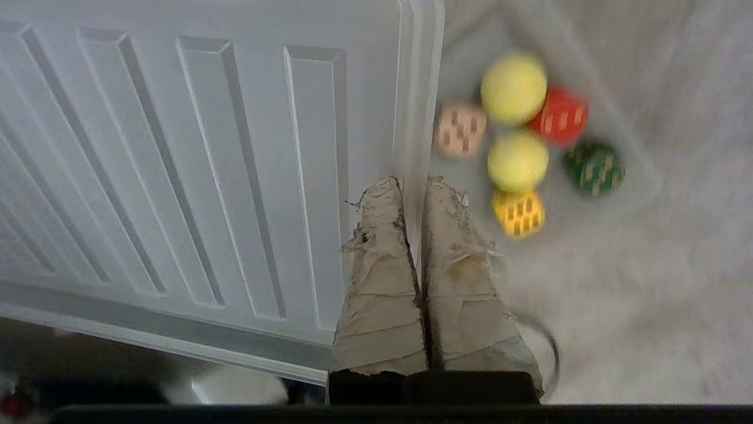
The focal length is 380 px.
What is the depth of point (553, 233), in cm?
48.3
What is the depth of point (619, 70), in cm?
39.7
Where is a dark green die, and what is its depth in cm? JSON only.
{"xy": [592, 162], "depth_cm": 39.0}
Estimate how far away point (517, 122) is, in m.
0.381
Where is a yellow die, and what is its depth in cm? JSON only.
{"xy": [519, 208], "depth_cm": 41.4}
